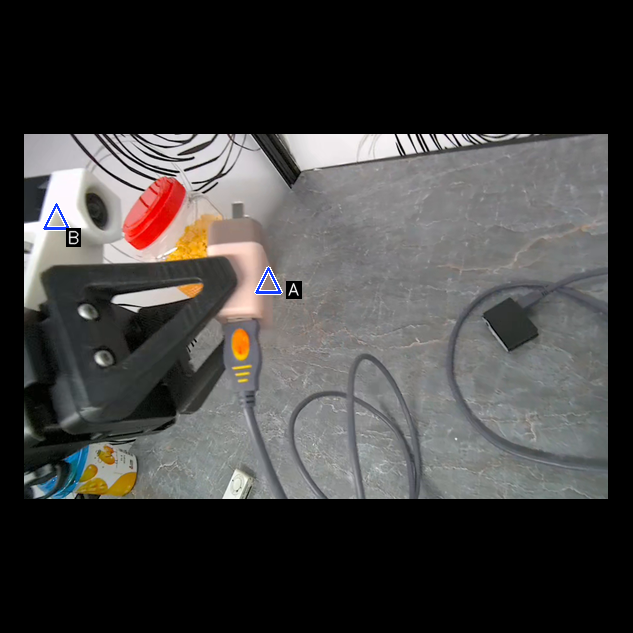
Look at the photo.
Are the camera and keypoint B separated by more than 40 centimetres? no
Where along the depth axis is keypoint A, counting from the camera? 16.5 centimetres
